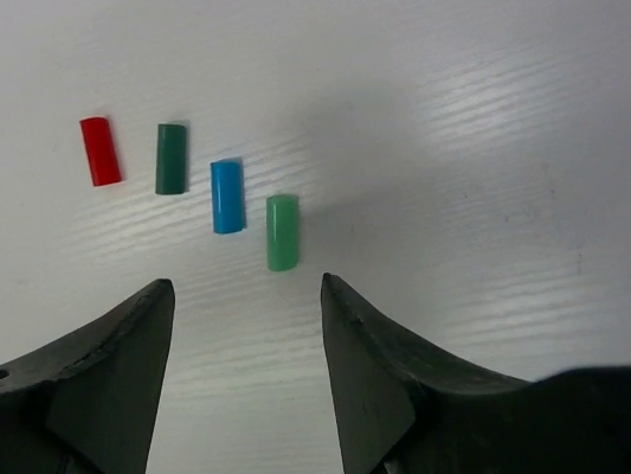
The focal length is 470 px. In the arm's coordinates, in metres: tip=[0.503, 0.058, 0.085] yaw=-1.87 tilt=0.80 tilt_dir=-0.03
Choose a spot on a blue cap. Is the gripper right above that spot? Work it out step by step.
Blue cap: at (227, 187)
Going straight down, the gripper lands at: (281, 260)
Offset right in the picture ≈ -0.022 m
Offset up in the picture ≈ 0.031 m
Picture right, in the arm's axes = (cos(yaw), sin(yaw)) = (cos(-1.87), sin(-1.87)) = (-0.295, -0.956)
Picture up, in the arm's axes = (-sin(yaw), cos(yaw)) = (0.956, -0.295)
Move = offset right * picture right + offset up * picture up = -0.022 * (-0.295, -0.956) + 0.031 * (0.956, -0.295) = (0.036, 0.012) m
Target = tip + move = (0.503, 0.058) + (0.036, 0.012) = (0.539, 0.070) m
Length of the move = sqrt(0.036^2 + 0.012^2) = 0.038 m
Lined up (within 0.02 m)? 0.038 >= 0.02, so no
